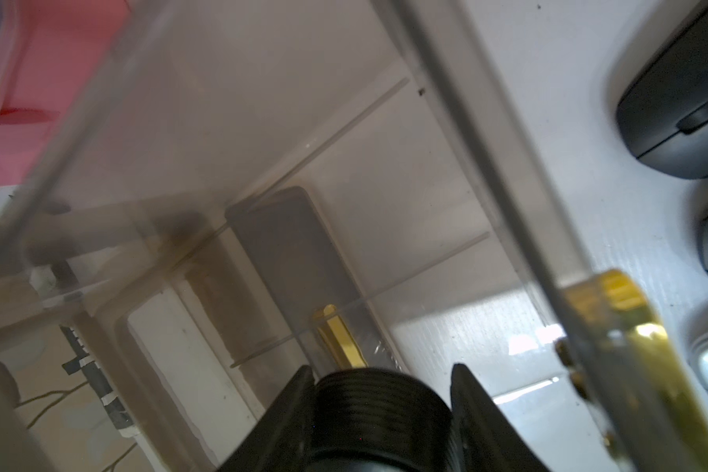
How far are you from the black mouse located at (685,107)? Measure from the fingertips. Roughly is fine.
0.16 m
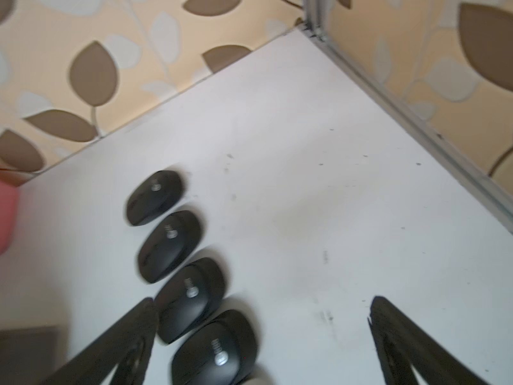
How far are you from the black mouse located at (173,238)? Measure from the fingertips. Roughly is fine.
0.20 m
